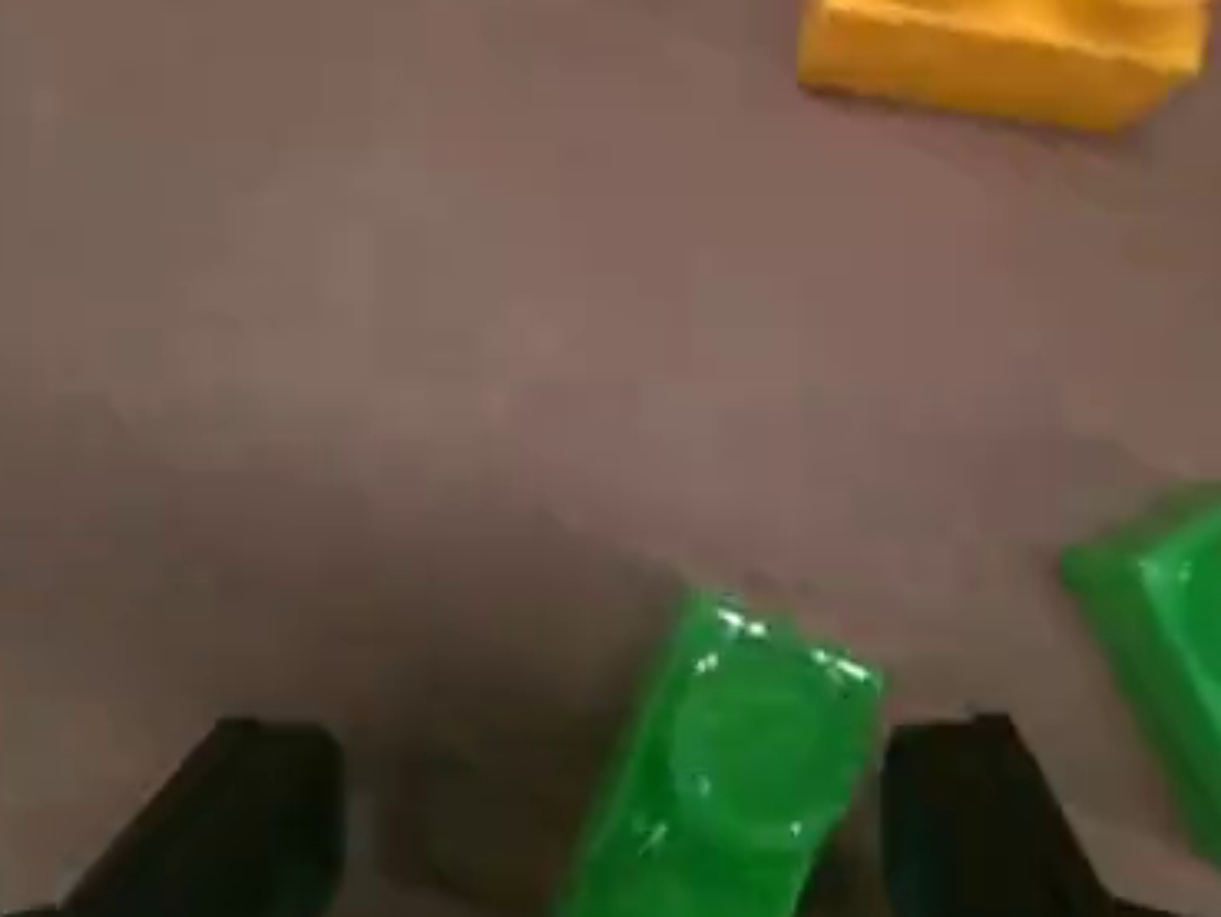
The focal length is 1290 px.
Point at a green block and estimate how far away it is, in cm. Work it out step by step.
Position in the image: (709, 875)
Edge pixels: (596, 804), (805, 887)
Apparent size = sqrt((805 - 596)^2 + (887 - 804)^2) = 225 px
True size: about 3.3 cm
Distance from the camera = focal length * true size / apparent size = 1290 * 3.3 / 225 = 18.9 cm
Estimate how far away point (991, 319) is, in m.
0.236
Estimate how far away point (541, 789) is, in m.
0.218
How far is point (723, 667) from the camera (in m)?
0.176
